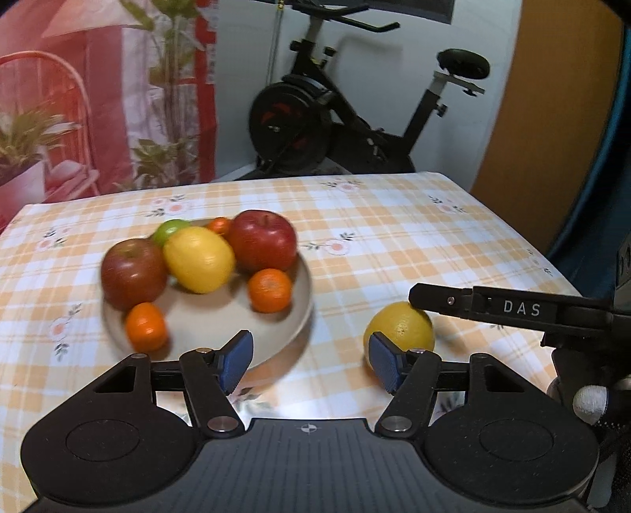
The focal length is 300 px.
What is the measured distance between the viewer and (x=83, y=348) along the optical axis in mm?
200

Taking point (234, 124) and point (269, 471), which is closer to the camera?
point (269, 471)

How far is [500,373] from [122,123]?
2.689 ft

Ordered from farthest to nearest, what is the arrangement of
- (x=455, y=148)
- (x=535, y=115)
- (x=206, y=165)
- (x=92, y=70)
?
(x=455, y=148), (x=206, y=165), (x=535, y=115), (x=92, y=70)

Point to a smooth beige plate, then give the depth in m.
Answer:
(284, 316), 0.252 m

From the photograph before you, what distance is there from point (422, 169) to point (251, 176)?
85.5cm

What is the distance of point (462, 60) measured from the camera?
69.1 cm

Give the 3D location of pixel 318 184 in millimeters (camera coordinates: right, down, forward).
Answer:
(16, -135, 467)

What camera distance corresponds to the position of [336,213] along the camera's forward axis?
398mm

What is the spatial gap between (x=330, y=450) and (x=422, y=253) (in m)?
0.33

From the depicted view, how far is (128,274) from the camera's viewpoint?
204mm

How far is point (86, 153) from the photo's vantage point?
1.639ft

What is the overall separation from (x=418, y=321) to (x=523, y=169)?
722mm

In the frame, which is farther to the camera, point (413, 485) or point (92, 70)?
point (92, 70)

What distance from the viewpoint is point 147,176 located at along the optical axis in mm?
723

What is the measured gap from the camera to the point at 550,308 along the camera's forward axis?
10.4 centimetres

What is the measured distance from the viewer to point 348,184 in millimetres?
476

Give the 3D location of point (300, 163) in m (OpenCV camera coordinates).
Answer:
(-0.041, -0.504, 1.366)
